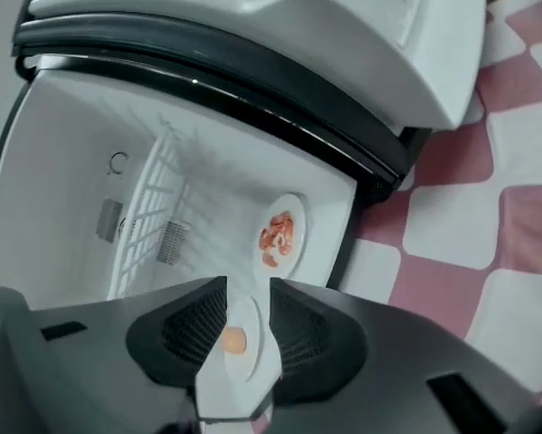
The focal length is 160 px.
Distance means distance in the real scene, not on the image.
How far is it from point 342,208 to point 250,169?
0.132 m

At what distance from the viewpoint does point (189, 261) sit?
32.4cm

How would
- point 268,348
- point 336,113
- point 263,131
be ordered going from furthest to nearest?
1. point 268,348
2. point 263,131
3. point 336,113

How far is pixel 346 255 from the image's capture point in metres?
0.193

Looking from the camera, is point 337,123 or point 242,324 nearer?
point 337,123

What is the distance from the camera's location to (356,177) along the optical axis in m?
0.182

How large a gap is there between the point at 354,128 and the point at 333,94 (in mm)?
30

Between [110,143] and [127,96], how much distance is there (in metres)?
0.226

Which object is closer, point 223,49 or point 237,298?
point 223,49

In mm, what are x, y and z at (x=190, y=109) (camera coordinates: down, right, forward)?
(-93, -68, 114)

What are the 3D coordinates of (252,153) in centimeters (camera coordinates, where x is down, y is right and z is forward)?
(-7.0, -1.9, 17.1)

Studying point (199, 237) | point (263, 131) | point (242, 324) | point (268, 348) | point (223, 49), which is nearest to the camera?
point (223, 49)

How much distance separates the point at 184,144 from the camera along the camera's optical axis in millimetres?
185

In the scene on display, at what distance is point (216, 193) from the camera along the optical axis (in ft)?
1.087

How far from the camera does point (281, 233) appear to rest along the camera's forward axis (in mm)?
280

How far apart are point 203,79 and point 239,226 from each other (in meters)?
0.296

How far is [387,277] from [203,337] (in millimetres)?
187

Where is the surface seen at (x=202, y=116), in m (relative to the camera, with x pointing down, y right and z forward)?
(-0.088, -0.058, 0.120)

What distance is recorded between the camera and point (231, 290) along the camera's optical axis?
36.2 cm

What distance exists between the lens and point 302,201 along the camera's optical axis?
0.835 ft

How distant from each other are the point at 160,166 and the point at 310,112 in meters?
0.175

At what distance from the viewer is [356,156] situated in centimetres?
13.3

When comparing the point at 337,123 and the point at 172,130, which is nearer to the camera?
the point at 337,123
